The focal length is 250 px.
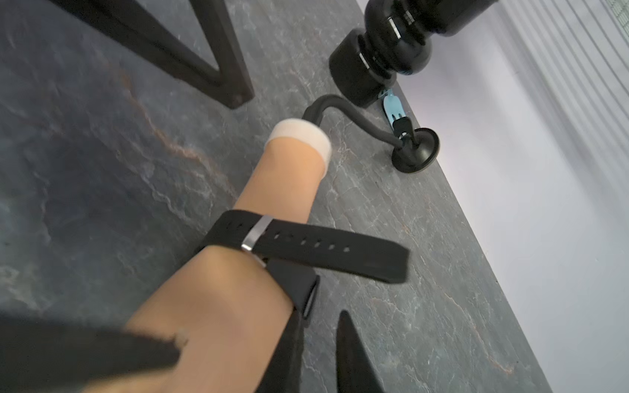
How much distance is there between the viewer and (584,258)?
37.5 centimetres

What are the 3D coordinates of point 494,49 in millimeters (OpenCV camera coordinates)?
(294, -224, 395)

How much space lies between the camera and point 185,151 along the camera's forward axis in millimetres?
178

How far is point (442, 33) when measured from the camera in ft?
0.782

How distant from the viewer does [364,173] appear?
308mm

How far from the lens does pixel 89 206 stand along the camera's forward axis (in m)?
0.136

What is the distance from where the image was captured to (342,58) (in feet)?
1.048

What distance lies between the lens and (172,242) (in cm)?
15.5

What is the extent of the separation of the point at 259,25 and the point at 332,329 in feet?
0.979

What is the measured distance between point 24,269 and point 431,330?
33.2cm

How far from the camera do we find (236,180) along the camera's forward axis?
7.69 inches

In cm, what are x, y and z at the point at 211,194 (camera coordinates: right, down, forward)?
(-7.3, -0.2, 17.9)

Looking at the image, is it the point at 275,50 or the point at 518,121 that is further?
the point at 518,121

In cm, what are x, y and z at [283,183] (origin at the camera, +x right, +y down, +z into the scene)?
(-1.8, -0.7, 14.6)

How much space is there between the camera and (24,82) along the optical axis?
5.30 inches

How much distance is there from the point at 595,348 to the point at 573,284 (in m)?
0.094

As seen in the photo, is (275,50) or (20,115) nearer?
(20,115)

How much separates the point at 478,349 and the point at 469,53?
16.82 inches

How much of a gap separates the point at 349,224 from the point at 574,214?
1.221ft

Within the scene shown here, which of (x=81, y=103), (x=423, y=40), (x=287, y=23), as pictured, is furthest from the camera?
(x=287, y=23)

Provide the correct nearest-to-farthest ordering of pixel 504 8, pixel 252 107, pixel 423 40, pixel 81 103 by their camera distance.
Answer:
pixel 81 103 → pixel 252 107 → pixel 423 40 → pixel 504 8

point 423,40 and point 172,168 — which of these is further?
point 423,40

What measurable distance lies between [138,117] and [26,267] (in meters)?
0.094
